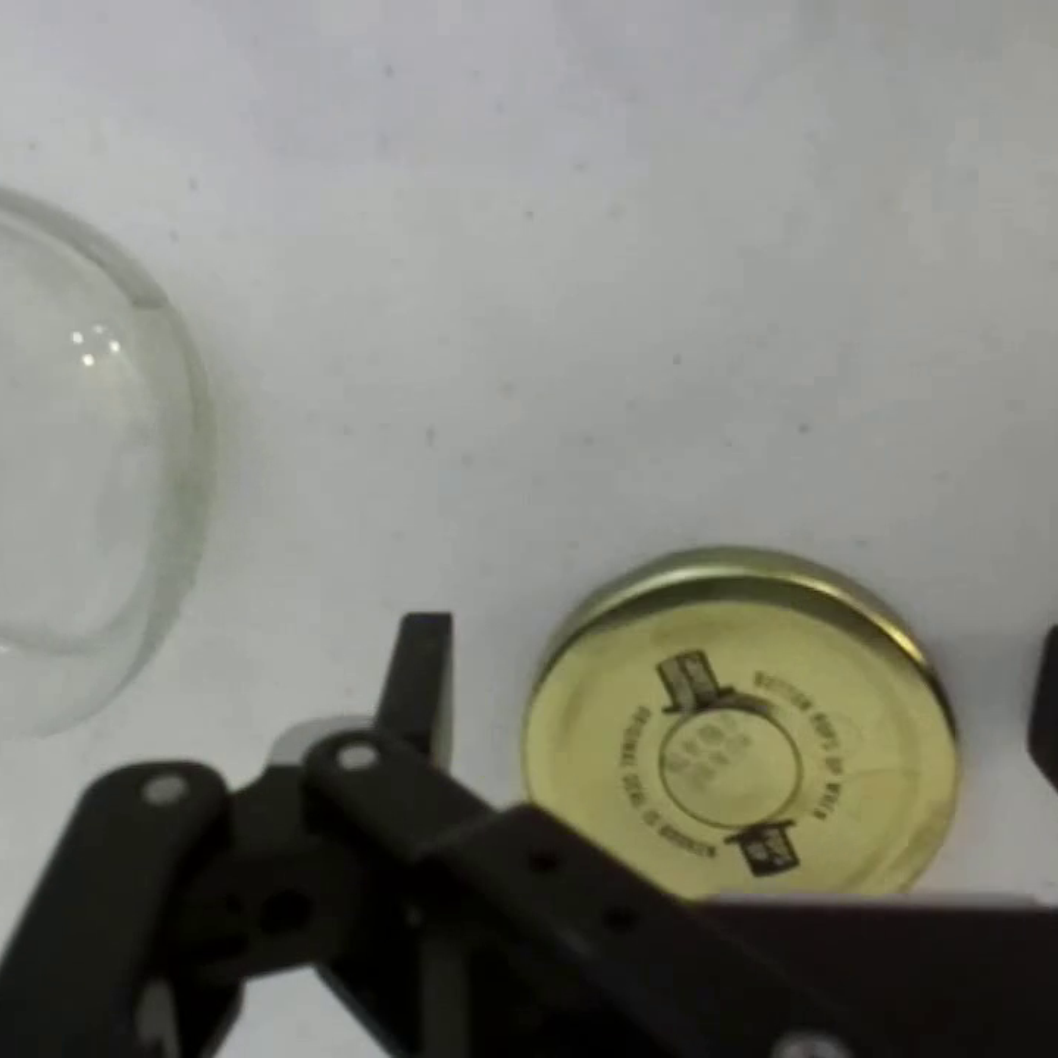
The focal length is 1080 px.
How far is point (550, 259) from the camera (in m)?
0.15
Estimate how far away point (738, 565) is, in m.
0.16
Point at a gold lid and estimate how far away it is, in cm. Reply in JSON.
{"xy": [735, 732], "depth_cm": 16.3}
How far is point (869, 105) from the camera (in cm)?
14.1
